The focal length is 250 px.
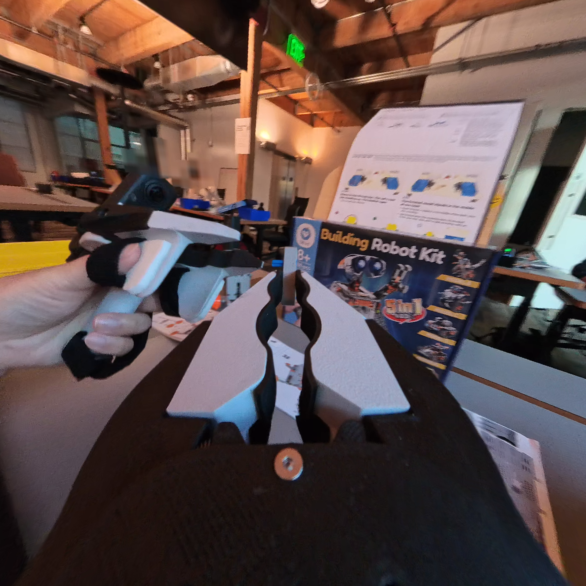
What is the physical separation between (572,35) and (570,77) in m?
0.412

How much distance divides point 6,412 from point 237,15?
410.1 cm

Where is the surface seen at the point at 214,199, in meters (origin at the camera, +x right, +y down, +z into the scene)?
(-0.996, -1.182, 3.105)

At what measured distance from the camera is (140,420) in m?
0.062

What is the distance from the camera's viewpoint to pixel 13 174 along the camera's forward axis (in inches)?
79.74

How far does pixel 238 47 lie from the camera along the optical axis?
2892mm

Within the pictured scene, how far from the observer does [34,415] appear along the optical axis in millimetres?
269

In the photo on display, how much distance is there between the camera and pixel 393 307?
0.394m

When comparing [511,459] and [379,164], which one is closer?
[511,459]

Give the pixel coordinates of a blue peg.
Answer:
(276, 262)

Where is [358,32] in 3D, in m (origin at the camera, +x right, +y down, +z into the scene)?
(0.925, -3.676, 3.474)

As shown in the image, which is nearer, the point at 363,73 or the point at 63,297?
the point at 63,297

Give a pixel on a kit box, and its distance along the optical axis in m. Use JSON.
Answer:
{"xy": [393, 294], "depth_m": 0.391}

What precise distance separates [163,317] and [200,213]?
7.981 feet

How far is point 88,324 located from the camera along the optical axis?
0.187 metres

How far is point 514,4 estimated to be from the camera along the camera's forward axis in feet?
8.760

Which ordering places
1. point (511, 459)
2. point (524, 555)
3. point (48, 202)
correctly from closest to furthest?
point (524, 555)
point (511, 459)
point (48, 202)

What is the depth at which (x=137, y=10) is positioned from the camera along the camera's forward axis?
388.7cm

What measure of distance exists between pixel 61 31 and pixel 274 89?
3.842 metres
